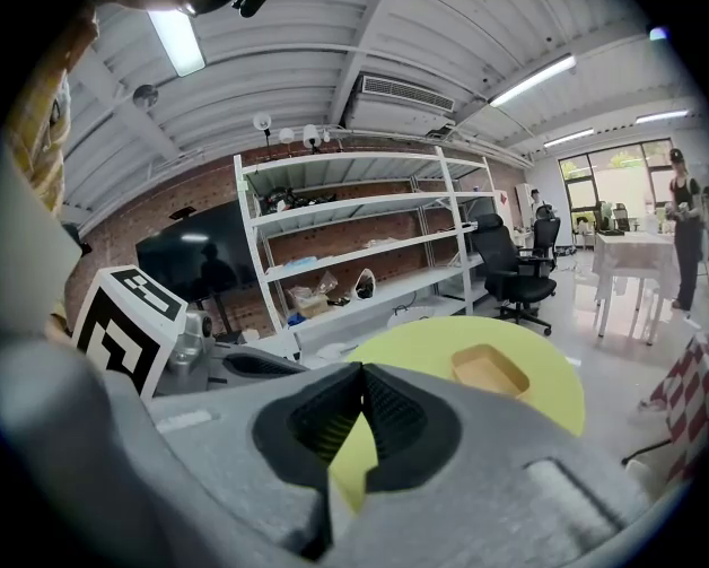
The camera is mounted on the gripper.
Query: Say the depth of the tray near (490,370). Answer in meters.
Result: Roughly 0.3 m.
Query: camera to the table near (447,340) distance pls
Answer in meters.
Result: Roughly 0.5 m.
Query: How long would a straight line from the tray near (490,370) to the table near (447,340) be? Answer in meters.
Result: Roughly 0.2 m.
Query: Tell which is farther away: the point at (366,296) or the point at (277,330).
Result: The point at (366,296).
